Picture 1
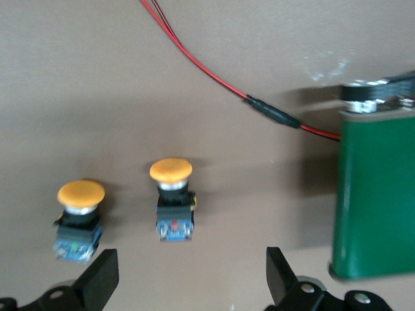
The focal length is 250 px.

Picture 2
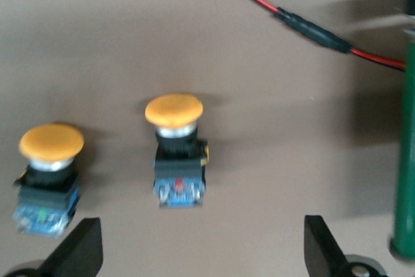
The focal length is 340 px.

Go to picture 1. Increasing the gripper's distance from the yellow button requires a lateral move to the right.
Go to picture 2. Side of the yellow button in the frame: left.
